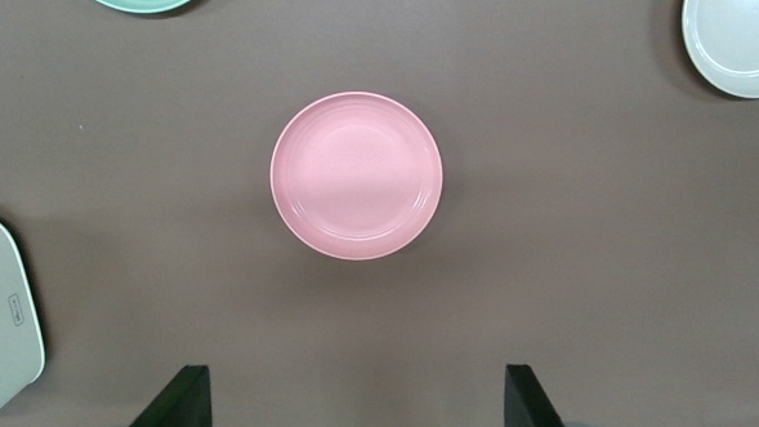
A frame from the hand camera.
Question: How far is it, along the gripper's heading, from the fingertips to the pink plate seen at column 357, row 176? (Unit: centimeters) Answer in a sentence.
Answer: The approach depth from the fingertips to the pink plate seen at column 357, row 176 is about 43.6 cm.

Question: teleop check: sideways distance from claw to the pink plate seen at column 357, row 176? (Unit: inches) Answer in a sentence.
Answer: Taken left-right from the claw, the pink plate seen at column 357, row 176 is located 1.2 in to the left.

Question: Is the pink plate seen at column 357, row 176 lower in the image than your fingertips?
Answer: No.

